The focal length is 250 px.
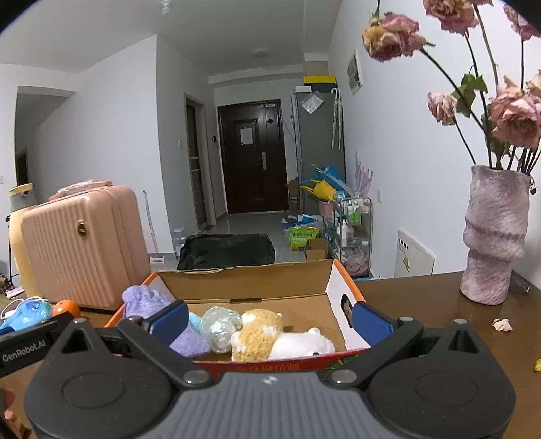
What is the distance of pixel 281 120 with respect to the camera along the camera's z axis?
13.980ft

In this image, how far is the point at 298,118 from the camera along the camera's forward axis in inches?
103.09

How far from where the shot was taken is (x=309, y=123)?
2.628 metres

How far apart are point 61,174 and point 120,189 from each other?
3475mm

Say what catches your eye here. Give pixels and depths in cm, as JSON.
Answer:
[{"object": "tan-and-white plush toy", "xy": [271, 338], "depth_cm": 27.0}, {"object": "orange-edged cardboard box", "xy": [257, 287], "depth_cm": 44.5}, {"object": "brown wooden table", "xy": [423, 304], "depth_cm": 37.8}, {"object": "crinkled plastic ball", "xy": [220, 328], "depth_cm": 30.3}, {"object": "lavender knit pouch", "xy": [149, 301], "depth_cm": 31.6}]

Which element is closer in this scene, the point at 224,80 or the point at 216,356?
the point at 216,356

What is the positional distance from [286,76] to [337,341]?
476.6 centimetres

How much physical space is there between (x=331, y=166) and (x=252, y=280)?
262.5cm

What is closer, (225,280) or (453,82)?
(453,82)

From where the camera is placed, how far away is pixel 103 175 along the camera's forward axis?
249.5cm

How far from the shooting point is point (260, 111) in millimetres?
4234

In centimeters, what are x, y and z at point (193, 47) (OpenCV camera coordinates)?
(-106.1, -267.6, 253.6)

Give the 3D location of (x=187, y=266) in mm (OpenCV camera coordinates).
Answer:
(-427, 115, 1231)

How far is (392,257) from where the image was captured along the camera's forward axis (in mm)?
1449

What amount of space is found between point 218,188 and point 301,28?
10.100 ft

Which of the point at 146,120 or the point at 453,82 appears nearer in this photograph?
the point at 453,82

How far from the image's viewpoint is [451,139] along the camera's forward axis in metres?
0.693

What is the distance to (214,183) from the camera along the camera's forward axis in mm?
4195
